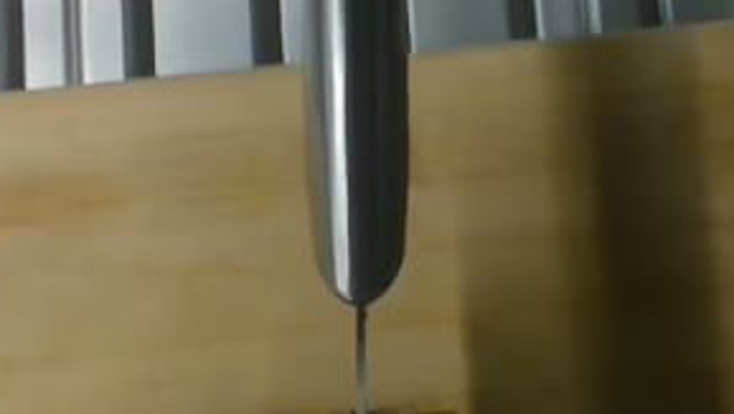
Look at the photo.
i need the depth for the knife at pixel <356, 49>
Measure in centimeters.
15.4 centimeters

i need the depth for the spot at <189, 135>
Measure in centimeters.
33.4 centimeters

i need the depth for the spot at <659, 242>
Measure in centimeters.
32.8 centimeters

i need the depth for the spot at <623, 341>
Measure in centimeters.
32.7 centimeters

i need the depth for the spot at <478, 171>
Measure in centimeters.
33.1 centimeters

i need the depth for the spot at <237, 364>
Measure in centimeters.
32.9 centimeters

